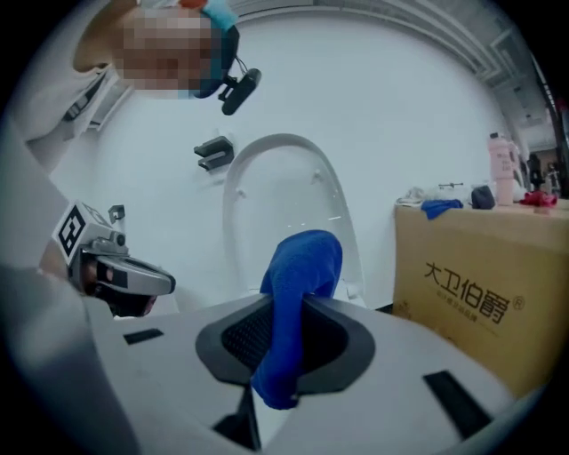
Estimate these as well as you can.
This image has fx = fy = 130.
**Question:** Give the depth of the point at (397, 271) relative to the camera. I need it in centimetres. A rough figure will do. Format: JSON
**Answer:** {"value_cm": 56}

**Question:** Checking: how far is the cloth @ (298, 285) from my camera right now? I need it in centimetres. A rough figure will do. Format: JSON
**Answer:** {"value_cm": 10}

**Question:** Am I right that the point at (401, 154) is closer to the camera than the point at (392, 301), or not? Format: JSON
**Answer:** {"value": true}

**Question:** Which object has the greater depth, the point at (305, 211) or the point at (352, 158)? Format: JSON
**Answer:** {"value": "point at (352, 158)"}

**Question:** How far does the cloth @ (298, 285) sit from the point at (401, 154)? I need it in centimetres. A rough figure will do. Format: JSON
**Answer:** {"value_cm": 82}

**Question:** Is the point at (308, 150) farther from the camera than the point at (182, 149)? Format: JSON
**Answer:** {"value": false}

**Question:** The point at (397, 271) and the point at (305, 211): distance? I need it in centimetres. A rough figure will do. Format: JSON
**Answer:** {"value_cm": 61}

